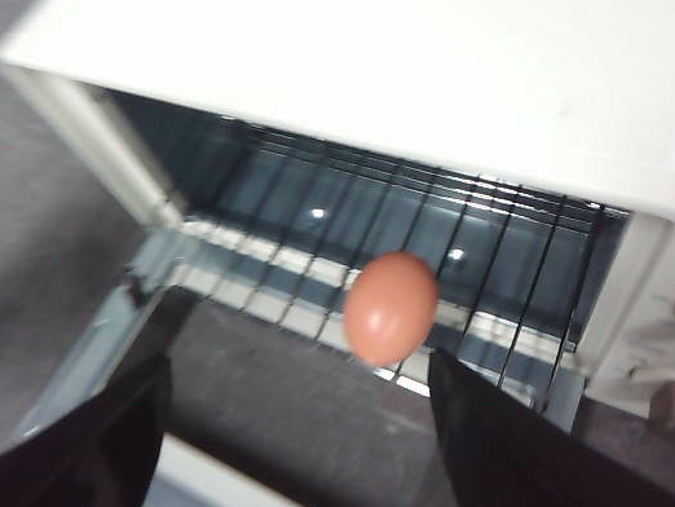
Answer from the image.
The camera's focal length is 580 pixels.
the egg L-R distance from jaws (millimetres) = right by 44
the egg forward separation from the jaw tips along the tool axis (millimetres) = 145
